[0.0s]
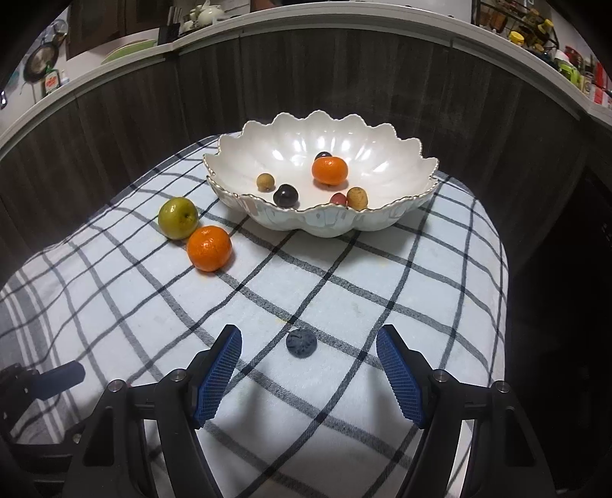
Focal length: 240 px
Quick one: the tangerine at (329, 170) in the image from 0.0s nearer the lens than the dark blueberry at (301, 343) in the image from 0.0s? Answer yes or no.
No.
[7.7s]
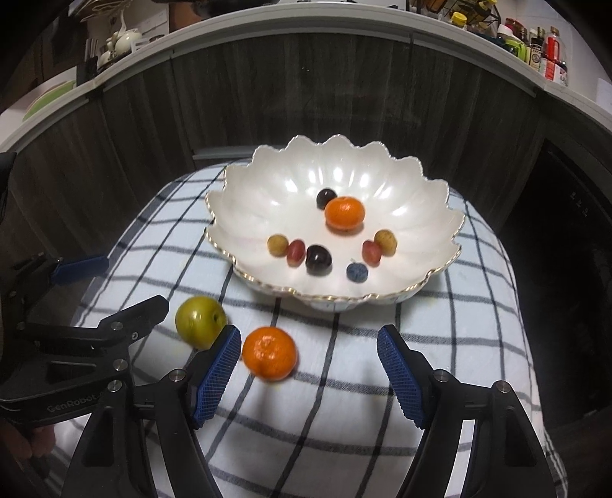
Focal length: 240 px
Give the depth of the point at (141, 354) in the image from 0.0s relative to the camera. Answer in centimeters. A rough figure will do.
Close to 15 cm.
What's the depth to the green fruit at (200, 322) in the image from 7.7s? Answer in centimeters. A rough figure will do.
It's roughly 17 cm from the lens.
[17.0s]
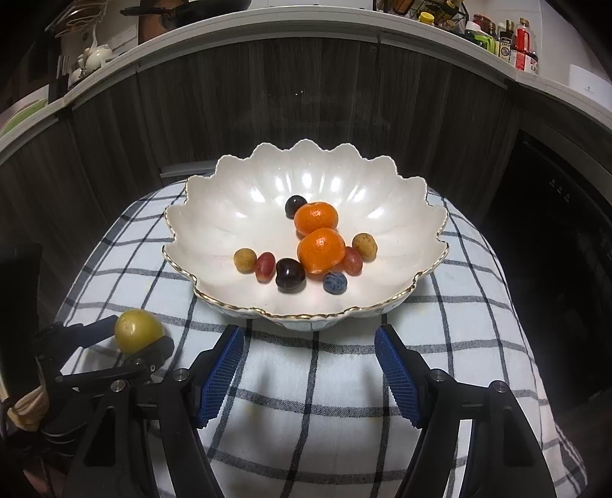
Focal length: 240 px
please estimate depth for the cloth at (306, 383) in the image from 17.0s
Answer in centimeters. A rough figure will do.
It's 16 cm away.
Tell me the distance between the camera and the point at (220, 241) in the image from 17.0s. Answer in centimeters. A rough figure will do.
It's about 25 cm away.
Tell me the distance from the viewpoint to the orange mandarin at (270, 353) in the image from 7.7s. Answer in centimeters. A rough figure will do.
That's 17 cm.
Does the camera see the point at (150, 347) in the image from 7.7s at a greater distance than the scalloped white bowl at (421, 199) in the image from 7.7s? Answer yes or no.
No.
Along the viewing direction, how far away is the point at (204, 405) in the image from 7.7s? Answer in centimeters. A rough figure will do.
7 cm or so.
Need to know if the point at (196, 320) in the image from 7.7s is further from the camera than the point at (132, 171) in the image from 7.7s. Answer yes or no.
No.
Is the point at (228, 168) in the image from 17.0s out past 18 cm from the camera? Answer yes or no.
Yes.
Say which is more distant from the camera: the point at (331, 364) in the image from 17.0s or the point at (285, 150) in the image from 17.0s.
The point at (285, 150) in the image from 17.0s is the farther one.
